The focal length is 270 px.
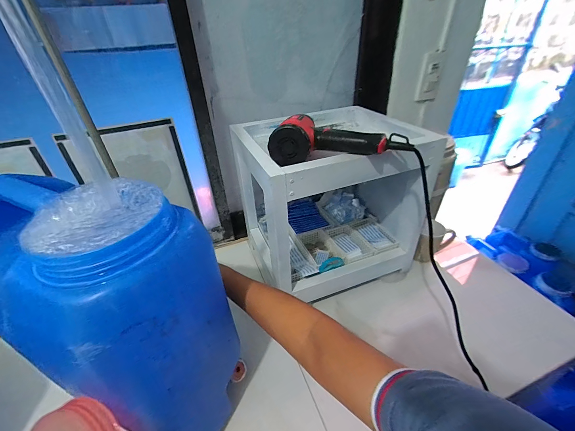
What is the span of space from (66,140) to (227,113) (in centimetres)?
35.0

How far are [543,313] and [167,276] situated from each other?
0.848 metres

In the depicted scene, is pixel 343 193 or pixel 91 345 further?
pixel 343 193

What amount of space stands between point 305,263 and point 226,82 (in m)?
0.476

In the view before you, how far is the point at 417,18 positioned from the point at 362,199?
1.548 feet

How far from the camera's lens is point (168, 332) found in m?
0.277

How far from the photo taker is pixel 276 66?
0.688m

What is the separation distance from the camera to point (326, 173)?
45.1 centimetres

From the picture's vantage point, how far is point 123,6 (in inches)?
58.84

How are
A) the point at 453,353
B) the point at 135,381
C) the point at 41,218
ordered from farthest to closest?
the point at 453,353, the point at 135,381, the point at 41,218

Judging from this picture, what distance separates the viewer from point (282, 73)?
2.306 feet

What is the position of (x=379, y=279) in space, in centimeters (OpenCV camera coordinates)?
(23.6, 16.3, 69.6)

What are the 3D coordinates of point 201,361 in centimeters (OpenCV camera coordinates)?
(-10.7, 18.1, 33.5)

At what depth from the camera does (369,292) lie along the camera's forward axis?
2.226ft

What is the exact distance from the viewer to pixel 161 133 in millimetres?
617

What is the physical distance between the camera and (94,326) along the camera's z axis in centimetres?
22.2

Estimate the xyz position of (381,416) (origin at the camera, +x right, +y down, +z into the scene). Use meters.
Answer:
(0.080, 0.172, 0.232)

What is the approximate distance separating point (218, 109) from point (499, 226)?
5.752 feet

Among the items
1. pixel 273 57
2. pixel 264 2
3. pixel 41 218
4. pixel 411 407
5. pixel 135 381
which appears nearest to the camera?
pixel 411 407

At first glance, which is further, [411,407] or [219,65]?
[219,65]

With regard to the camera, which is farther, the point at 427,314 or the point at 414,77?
the point at 414,77

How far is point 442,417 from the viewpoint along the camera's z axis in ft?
0.634

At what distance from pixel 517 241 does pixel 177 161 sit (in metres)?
1.793
